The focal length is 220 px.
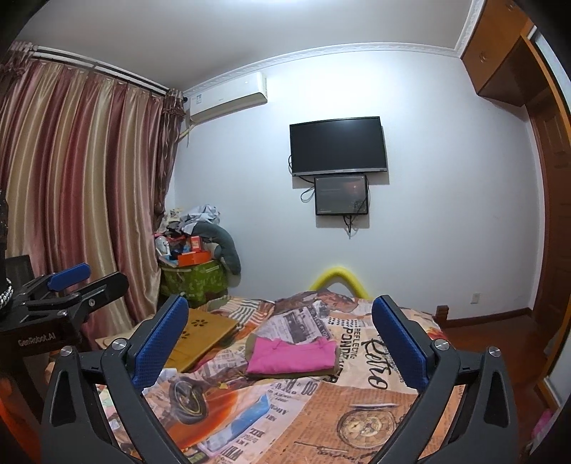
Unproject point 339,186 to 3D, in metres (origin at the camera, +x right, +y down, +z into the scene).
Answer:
(0.446, -0.362, 1.543)

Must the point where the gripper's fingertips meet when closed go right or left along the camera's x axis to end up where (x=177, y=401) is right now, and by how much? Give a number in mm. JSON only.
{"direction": "left", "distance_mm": 252}

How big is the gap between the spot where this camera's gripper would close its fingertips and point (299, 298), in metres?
0.921

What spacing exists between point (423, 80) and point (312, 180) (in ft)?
4.605

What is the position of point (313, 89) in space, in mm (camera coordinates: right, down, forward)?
(300, -1273, 1588)

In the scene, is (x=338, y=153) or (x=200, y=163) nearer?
(x=338, y=153)

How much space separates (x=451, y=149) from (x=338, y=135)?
952 millimetres

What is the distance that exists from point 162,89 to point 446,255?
319.7 centimetres

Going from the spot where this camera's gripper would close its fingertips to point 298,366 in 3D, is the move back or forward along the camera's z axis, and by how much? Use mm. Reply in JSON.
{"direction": "forward", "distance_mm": 392}

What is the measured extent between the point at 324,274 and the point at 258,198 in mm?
842

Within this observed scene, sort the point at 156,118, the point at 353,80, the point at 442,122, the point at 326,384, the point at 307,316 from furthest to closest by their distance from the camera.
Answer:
the point at 156,118 → the point at 353,80 → the point at 442,122 → the point at 307,316 → the point at 326,384

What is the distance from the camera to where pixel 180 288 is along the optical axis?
167.5 cm

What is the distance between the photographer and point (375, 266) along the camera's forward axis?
1573 mm

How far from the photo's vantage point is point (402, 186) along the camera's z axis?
1.439 metres

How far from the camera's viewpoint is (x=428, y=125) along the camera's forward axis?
1289 millimetres

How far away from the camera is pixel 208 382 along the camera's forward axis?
50.7 cm

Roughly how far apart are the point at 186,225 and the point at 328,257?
1298 millimetres

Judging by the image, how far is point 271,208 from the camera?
1834mm

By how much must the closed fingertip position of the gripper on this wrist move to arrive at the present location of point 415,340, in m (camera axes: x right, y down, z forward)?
(0.064, 0.013, -0.048)

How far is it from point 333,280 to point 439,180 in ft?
3.820

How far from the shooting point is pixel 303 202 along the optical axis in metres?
1.734

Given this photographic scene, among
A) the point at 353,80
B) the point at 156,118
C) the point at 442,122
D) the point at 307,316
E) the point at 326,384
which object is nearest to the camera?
the point at 326,384

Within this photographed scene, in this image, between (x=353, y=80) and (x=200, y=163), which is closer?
(x=353, y=80)

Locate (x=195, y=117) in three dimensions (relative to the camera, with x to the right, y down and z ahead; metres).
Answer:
(-0.872, -1.251, 1.957)

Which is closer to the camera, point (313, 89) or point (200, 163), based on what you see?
point (313, 89)

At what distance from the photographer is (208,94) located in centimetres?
180.6

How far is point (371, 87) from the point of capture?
141.2cm
